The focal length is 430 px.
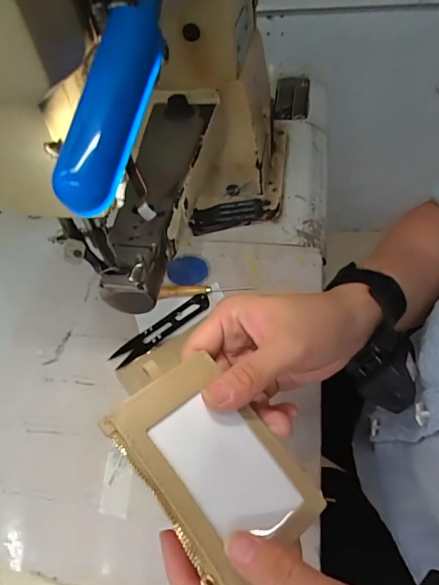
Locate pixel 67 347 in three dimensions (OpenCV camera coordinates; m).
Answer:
(-0.157, 0.056, 0.439)

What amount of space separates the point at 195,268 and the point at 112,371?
154 mm

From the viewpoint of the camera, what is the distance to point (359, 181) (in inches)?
59.86

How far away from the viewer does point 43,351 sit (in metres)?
0.437

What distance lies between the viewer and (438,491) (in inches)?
11.22

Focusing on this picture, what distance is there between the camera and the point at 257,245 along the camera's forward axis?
0.514 meters

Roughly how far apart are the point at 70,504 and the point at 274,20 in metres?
1.190

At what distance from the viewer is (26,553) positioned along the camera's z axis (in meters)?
0.330

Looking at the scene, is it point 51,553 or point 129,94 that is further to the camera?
point 51,553

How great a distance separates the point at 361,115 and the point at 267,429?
1316mm

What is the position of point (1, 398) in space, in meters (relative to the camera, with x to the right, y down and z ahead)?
(-0.210, 0.102, 0.410)

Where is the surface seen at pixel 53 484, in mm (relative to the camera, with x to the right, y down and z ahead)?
(-139, 161, 358)

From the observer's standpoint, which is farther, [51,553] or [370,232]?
[370,232]

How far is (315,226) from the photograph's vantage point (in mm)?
548

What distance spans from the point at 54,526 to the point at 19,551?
29 mm

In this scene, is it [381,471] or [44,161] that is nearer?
[44,161]

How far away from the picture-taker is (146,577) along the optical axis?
0.317m

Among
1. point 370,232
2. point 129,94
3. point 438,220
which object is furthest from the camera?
point 370,232

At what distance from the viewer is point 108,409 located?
1.306 feet

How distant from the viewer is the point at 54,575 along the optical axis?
0.321m

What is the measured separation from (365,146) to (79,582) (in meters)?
1.441

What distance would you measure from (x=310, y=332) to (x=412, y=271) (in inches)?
6.02

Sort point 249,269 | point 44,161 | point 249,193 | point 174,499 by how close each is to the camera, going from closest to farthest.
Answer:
point 44,161, point 174,499, point 249,269, point 249,193
